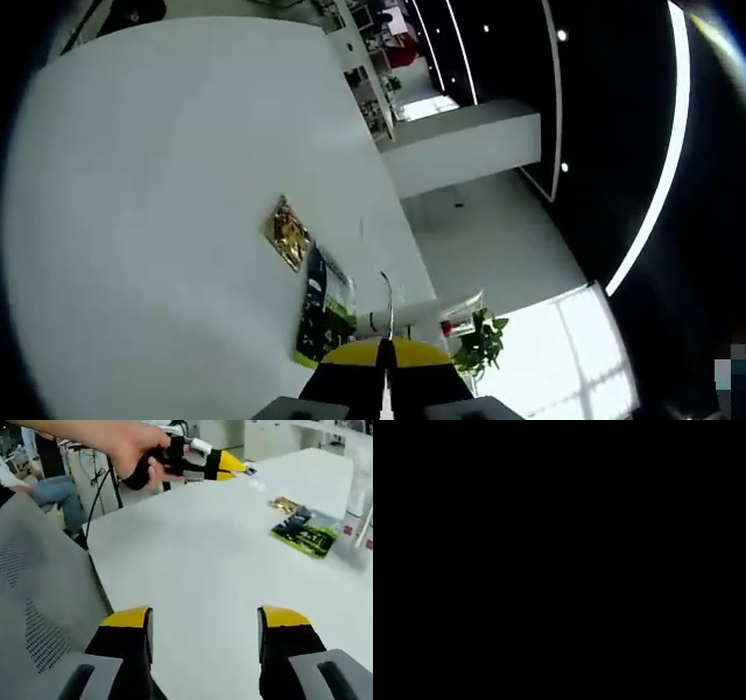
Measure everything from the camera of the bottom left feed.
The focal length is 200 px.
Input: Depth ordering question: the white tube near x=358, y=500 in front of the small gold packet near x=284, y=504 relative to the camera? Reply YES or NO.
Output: YES
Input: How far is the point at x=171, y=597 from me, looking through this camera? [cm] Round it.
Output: Estimated at 28 cm.
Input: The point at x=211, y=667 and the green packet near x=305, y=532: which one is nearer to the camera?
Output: That's the point at x=211, y=667.
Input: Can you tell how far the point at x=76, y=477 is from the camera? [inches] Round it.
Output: 58 in.
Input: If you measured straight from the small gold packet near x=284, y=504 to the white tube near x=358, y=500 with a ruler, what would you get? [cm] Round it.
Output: 21 cm or so.
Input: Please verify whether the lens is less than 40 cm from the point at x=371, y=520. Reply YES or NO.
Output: YES
